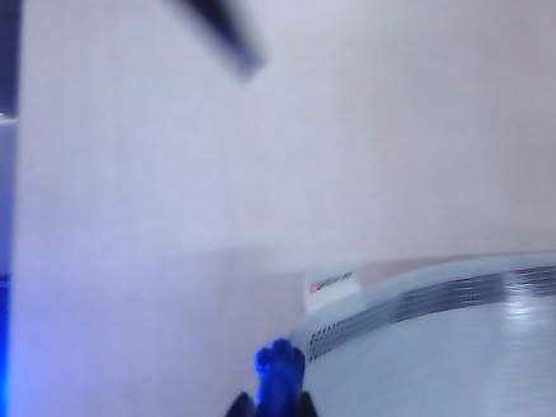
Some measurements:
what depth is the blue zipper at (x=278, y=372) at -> It's roughly 99 millimeters from the lens.
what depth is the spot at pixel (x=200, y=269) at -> It's roughly 303 millimeters from the lens.
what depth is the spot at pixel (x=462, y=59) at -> It's roughly 354 millimeters from the lens.
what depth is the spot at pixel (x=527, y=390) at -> It's roughly 306 millimeters from the lens.
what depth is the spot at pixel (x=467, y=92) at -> It's roughly 349 millimeters from the lens.
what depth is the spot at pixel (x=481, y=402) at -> It's roughly 302 millimeters from the lens.
